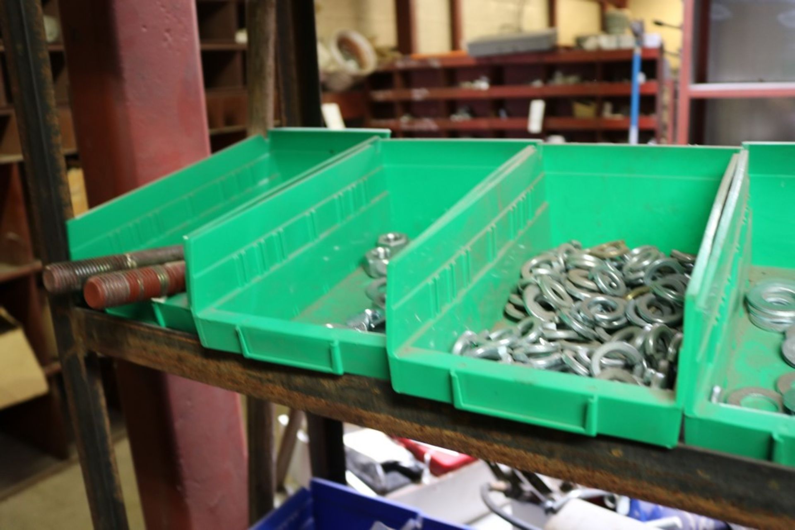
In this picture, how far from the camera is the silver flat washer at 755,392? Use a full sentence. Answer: The z-distance from the camera to the silver flat washer at 755,392 is 59.5 cm.
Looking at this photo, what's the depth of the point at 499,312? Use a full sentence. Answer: The estimated depth of the point at 499,312 from the camera is 72.0 cm.
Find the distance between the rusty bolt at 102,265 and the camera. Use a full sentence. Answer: The rusty bolt at 102,265 appears at a camera distance of 72.4 cm.
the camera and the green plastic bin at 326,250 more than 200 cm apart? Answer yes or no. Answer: No
